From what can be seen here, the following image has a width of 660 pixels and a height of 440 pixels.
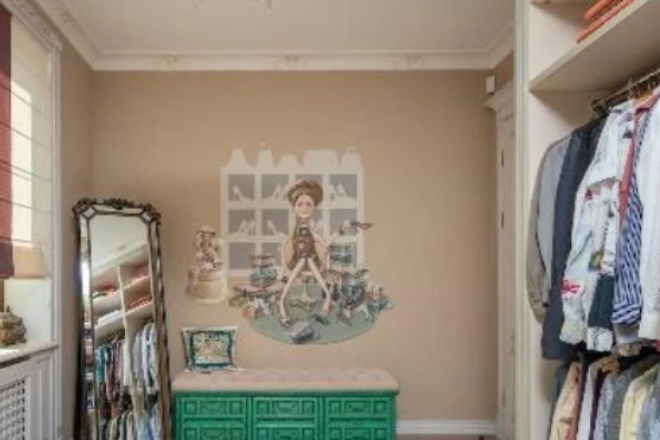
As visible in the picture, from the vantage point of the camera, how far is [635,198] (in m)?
1.70

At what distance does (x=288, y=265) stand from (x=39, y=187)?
5.37ft

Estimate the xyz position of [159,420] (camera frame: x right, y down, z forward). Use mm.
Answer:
(-1027, 1200, 3071)

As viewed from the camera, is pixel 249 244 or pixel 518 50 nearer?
pixel 518 50

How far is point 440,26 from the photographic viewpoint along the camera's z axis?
11.8ft

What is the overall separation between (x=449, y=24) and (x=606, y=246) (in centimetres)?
222

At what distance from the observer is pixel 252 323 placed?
365 cm

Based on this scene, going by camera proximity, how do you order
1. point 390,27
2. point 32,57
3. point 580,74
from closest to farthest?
point 580,74
point 32,57
point 390,27

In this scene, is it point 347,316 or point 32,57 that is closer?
point 32,57

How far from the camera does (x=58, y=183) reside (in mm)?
3000

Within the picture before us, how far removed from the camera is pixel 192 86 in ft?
12.4

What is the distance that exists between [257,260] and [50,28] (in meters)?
1.84

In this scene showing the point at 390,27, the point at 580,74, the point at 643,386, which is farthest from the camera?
the point at 390,27

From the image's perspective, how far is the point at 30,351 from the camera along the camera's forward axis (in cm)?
249

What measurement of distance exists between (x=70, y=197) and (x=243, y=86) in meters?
1.38

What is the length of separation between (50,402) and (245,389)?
3.60 ft

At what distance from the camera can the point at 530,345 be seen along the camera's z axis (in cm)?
222

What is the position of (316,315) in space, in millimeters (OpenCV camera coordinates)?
(-109, 663, 3714)

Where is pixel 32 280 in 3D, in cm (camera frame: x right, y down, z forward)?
(-164, 33, 282)

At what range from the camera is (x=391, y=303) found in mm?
3789

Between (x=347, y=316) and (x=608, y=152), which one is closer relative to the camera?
(x=608, y=152)

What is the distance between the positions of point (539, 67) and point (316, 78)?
1.84 m

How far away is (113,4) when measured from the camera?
309 cm
